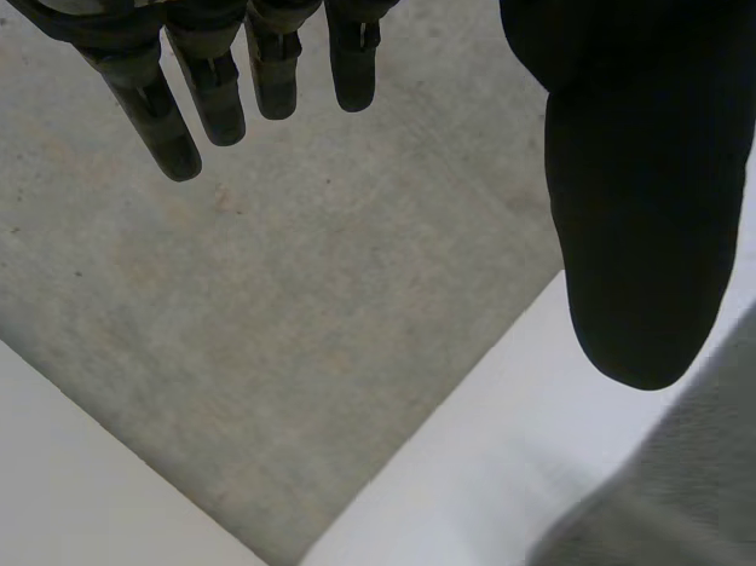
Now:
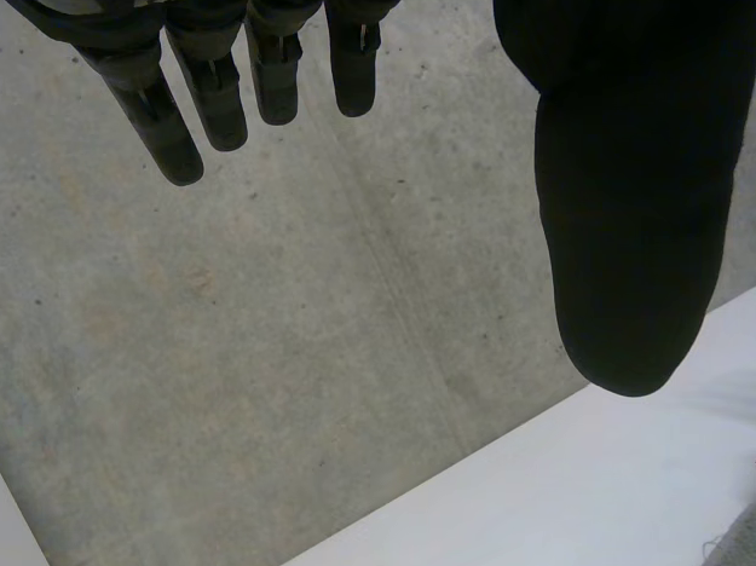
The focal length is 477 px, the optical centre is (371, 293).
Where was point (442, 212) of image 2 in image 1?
[434, 26]
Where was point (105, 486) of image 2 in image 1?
[213, 422]
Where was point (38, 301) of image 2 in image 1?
[78, 273]
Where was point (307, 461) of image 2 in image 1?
[394, 334]
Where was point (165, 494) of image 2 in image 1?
[270, 411]
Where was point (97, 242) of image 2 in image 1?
[105, 195]
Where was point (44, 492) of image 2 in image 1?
[162, 445]
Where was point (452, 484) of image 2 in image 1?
[552, 302]
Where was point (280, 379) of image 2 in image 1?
[334, 263]
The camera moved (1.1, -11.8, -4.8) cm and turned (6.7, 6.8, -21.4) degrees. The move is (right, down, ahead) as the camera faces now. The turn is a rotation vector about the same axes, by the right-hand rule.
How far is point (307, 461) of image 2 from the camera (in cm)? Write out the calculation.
Same point in image 1: (394, 334)
Lens distortion: small
Without the rotation = (394, 334) rotated by (-6.7, -6.8, 21.4) degrees = (311, 385)
Parallax in y = 385 − 461 = -76 px
Pixels from centre = 385 − 293 = 92 px
Depth = (focal length × move down − pixels from centre × move ahead) ÷ parallax = (477 × (-11.8) − 92 × (-4.8)) ÷ (-76) = (-5628.6 − (-441.6)) ÷ (-76) = -5187 ÷ (-76) = 68.2 cm
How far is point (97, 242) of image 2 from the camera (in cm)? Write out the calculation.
Same point in image 1: (105, 195)
Lens distortion: small
Without the rotation = (105, 195) rotated by (-6.7, -6.8, 21.4) degrees = (84, 142)
Parallax in y = 142 − 242 = -100 px
Pixels from centre = 142 − 293 = -151 px
Depth = (focal length × move down − pixels from centre × move ahead) ÷ parallax = (477 × (-11.8) − (-151) × (-4.8)) ÷ (-100) = (-5628.6 − 724.8) ÷ (-100) = -6353.4 ÷ (-100) = 63.5 cm
